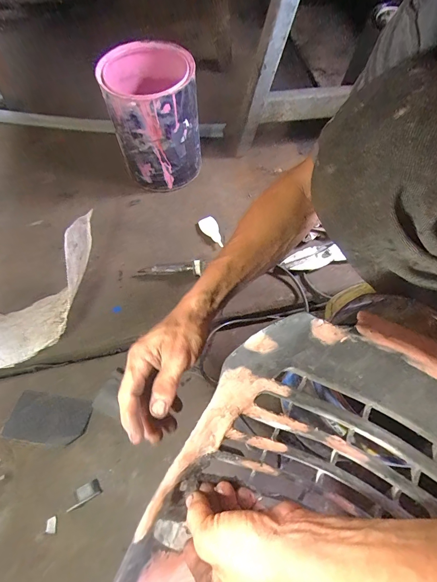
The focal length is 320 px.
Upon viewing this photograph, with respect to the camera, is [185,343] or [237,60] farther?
[237,60]

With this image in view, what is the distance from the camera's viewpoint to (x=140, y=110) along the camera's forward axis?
0.52 metres

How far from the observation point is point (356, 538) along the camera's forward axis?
0.21 m

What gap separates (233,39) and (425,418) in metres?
0.87

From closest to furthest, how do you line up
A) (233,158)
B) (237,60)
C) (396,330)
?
(396,330), (233,158), (237,60)

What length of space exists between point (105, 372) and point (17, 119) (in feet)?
2.14

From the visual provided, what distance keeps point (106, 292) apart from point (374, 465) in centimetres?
47.3

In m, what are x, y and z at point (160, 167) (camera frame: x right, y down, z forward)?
(-0.113, -0.242, 0.631)

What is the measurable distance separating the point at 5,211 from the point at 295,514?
695 mm

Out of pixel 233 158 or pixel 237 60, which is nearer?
pixel 233 158

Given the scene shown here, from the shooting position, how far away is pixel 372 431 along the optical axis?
0.27 metres

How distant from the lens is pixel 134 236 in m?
0.64

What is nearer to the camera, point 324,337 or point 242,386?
point 324,337

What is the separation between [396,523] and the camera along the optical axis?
214 mm

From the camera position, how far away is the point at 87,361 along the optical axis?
529mm

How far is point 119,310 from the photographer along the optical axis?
56.6 cm

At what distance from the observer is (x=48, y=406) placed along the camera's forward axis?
19.11 inches

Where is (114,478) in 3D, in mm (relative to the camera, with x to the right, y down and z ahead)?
(-148, 269, 459)

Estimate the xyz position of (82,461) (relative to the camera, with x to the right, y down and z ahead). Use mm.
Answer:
(-197, 247, 464)

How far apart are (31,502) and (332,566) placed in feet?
1.40

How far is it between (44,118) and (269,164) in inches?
20.78

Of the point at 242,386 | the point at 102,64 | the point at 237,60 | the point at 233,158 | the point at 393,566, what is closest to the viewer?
the point at 393,566

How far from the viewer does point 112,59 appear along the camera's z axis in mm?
557
